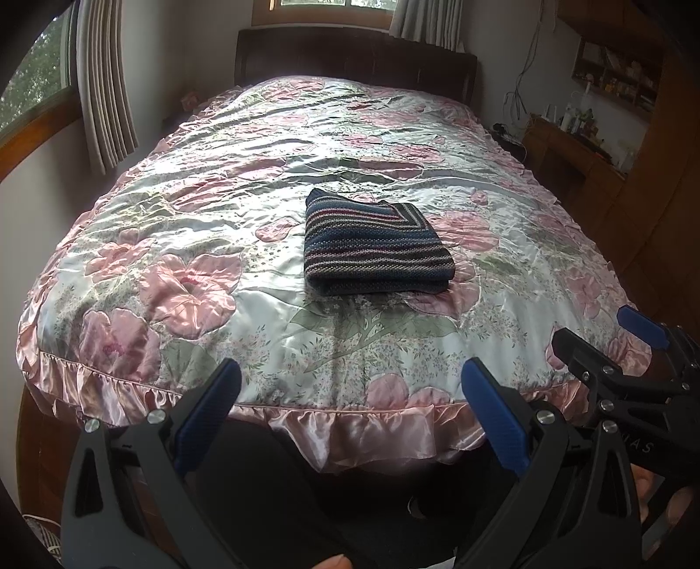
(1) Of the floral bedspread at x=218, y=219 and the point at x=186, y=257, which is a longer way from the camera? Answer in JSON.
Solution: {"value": "floral bedspread at x=218, y=219"}
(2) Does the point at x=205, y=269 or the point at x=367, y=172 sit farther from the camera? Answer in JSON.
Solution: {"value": "point at x=367, y=172"}
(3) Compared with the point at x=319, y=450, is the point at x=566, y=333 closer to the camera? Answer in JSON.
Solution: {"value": true}
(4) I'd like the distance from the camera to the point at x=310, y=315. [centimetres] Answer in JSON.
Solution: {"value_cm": 41.9}
